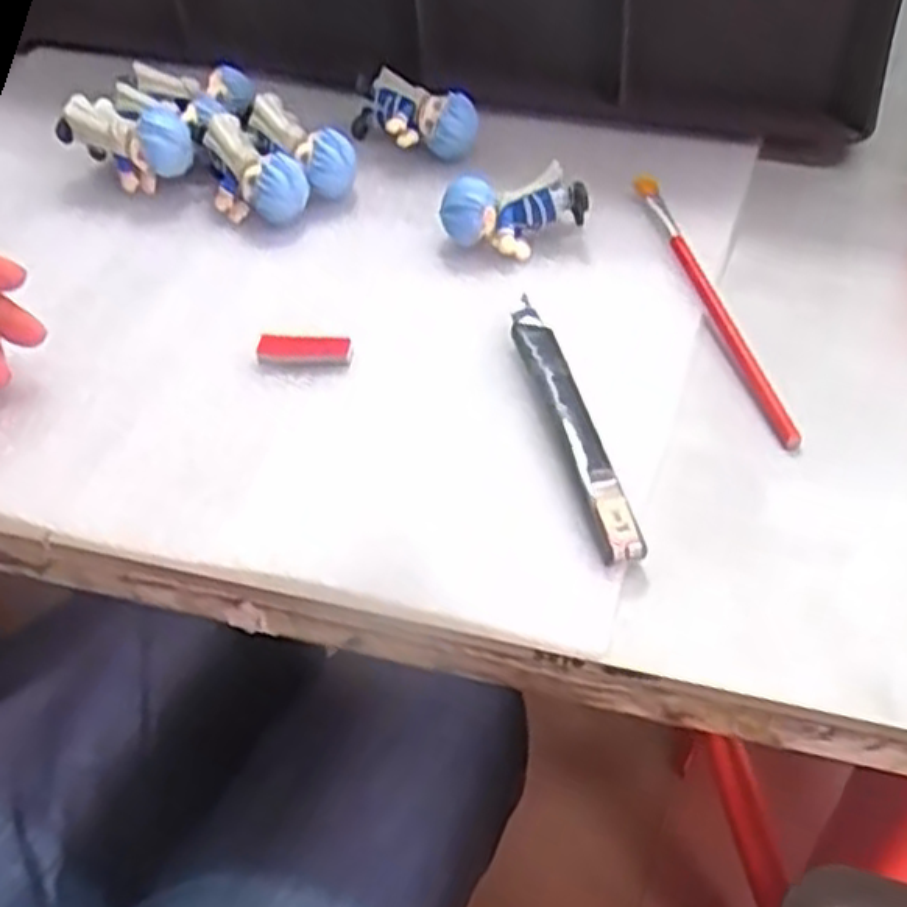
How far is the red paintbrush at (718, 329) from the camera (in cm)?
40.6
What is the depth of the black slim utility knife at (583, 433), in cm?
36.6
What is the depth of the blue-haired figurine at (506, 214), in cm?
42.8
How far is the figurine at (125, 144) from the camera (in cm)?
46.4
